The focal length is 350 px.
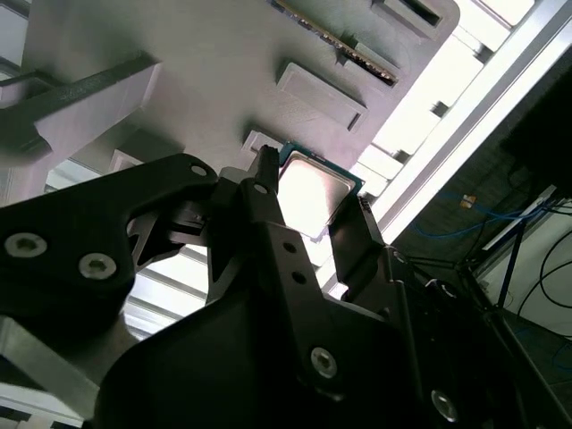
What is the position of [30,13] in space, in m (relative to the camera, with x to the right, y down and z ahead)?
(-0.149, -0.117, 0.205)

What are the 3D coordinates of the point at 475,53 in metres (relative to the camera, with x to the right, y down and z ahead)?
(0.119, -0.100, 0.219)

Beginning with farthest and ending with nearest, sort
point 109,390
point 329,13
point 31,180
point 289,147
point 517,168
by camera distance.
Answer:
point 517,168, point 329,13, point 289,147, point 31,180, point 109,390

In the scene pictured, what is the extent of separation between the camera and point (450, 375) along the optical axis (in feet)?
0.244

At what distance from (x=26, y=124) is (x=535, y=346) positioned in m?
2.025

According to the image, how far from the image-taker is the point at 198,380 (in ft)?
0.189

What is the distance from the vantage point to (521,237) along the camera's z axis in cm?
106.8

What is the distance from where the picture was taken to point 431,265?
1344 mm

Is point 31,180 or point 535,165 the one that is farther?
point 535,165

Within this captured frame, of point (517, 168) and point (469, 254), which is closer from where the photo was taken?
point (517, 168)

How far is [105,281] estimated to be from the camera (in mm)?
63

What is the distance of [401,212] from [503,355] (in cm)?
19.0

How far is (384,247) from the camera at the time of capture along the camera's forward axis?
4.95 inches

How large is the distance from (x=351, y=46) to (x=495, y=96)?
104mm

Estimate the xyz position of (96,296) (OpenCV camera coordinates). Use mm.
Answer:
(-33, 15, 61)

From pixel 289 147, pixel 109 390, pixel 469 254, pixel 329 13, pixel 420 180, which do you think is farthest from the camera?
pixel 469 254

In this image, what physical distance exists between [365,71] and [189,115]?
0.377ft

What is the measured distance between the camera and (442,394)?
68 mm

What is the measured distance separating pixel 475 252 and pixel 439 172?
3.722 feet

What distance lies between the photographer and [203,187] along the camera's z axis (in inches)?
4.11

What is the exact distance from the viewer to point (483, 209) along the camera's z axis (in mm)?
1257

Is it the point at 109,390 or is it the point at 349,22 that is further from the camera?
the point at 349,22

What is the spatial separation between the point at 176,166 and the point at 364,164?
0.179 metres
